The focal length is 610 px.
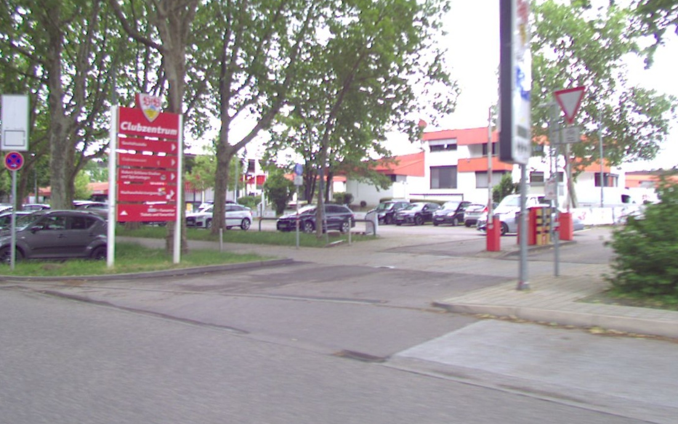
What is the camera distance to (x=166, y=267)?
14.6 meters

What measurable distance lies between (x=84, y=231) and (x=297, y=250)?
23.5ft

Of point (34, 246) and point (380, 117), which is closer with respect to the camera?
point (34, 246)

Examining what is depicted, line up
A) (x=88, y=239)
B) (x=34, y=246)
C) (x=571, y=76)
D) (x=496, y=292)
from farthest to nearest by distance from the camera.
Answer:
(x=571, y=76)
(x=88, y=239)
(x=34, y=246)
(x=496, y=292)

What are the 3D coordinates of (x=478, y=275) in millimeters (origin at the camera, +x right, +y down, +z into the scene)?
(3113, 1371, 13703)

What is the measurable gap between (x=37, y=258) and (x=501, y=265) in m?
12.1

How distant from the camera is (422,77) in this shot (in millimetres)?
24073

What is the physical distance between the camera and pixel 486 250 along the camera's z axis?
20814 mm

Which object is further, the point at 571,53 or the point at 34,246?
the point at 571,53

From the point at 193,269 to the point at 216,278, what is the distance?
108cm

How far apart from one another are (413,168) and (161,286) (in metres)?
46.0

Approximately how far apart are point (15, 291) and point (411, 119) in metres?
16.0

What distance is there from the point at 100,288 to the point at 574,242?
17.6m

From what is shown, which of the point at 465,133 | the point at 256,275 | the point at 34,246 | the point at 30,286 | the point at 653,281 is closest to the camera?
the point at 653,281

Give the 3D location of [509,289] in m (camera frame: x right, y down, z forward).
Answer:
(2.85, 1.26, 10.33)

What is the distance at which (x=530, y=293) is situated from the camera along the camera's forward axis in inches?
389

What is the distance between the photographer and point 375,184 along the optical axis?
56175 millimetres

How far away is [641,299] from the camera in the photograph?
904 cm

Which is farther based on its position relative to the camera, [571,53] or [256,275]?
[571,53]

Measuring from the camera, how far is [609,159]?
1587 inches

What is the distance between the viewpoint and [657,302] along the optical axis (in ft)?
28.5

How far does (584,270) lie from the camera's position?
14.4 meters

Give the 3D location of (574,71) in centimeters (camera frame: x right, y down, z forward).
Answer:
(1557, -902, 4023)
